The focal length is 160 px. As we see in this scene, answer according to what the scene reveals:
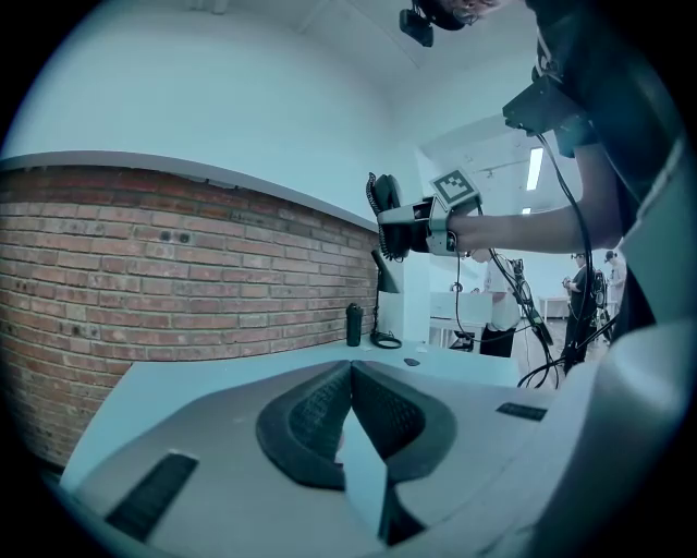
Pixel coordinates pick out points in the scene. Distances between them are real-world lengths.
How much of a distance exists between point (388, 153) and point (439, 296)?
4.353ft

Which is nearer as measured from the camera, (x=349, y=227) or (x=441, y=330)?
(x=349, y=227)

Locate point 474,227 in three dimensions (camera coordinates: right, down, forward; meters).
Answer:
(0.214, -0.084, 0.231)

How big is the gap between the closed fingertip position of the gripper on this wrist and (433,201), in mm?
266

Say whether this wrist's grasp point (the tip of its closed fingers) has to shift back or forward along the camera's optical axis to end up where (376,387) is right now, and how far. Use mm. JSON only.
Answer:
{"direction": "back", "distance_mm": 29}

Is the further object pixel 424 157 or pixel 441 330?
pixel 441 330

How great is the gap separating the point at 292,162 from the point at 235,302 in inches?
23.61

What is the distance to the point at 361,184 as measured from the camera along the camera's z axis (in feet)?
2.77

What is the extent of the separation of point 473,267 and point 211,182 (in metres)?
4.27

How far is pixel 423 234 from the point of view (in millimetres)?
315

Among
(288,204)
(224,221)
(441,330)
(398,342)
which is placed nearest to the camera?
(224,221)

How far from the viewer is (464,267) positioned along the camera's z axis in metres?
2.79

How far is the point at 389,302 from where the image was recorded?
105.8cm

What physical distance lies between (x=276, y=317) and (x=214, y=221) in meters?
0.46

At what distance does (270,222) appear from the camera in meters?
0.65

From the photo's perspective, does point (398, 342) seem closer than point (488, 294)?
Yes

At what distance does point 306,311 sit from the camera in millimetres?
755

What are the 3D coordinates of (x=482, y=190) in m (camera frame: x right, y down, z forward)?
(2.881, -1.849, 2.659)

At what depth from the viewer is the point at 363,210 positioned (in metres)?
0.84

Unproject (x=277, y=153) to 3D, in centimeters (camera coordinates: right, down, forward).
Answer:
(-27.7, -49.1, 53.0)

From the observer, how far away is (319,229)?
0.82 metres

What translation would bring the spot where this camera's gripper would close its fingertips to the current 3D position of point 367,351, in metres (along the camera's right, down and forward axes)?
(0.086, 0.295, 0.615)

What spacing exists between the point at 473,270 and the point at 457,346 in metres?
1.78

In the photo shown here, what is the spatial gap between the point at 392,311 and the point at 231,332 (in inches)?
35.03

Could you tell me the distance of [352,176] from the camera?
2.620 ft

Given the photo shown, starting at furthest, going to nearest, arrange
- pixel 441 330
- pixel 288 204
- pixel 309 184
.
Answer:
pixel 441 330
pixel 288 204
pixel 309 184

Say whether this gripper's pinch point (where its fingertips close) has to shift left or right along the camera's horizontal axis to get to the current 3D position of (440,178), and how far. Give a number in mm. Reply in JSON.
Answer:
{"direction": "right", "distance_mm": 153}
